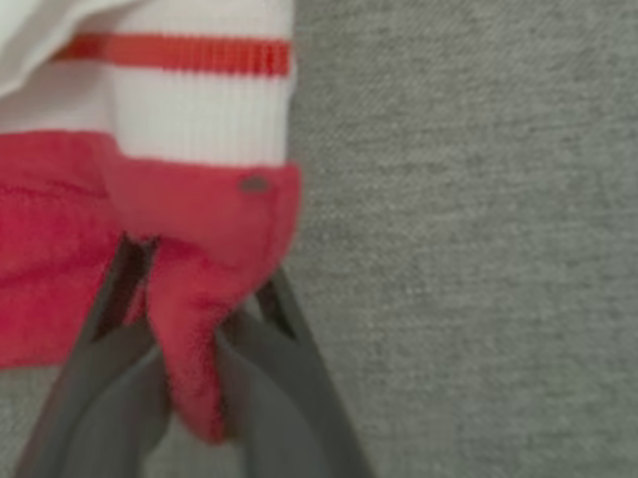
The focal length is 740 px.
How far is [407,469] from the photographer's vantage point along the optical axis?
0.107 m

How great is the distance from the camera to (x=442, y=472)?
108mm

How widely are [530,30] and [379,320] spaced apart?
0.049 metres

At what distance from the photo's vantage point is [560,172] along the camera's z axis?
0.114m

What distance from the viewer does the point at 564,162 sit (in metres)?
0.114

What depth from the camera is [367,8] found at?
11.7 cm

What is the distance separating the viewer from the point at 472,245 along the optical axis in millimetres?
112

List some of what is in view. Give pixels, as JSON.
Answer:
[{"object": "white ribbed band", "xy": [201, 97]}]

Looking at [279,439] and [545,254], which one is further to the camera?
[545,254]

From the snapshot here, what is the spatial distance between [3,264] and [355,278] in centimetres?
5.0

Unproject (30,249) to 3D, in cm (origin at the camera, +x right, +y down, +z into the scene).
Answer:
(-4.0, 0.2, 10.0)

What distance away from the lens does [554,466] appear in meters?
0.109

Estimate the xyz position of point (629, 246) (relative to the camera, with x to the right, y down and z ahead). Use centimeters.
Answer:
(4.2, 0.1, 11.3)

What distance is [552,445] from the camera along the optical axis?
109mm

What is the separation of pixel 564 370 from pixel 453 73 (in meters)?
0.044
